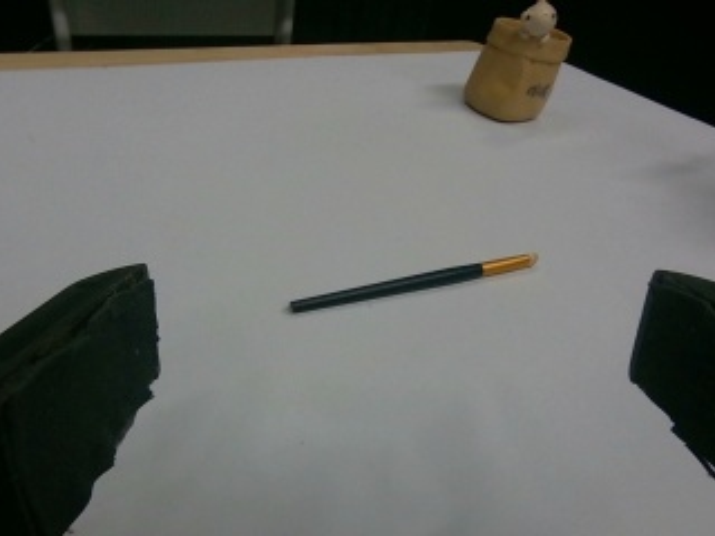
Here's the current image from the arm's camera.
<question>What's the camera's distance to the tan cloth-look pot seen at (515, 77)?
(A) 26.8 in
(B) 17.3 in
(C) 11.2 in
(D) 7.3 in</question>
<answer>(B)</answer>
<question>From the camera, how far is the spot at (298, 79)?
(A) 9.6 in
(B) 17.9 in</question>
<answer>(B)</answer>
<question>Tell me how far into the scene the spot at (669, 164) sits, measured from the camera.
(A) 18.2 in
(B) 11.1 in
(C) 29.8 in
(D) 48.6 in</question>
<answer>(A)</answer>
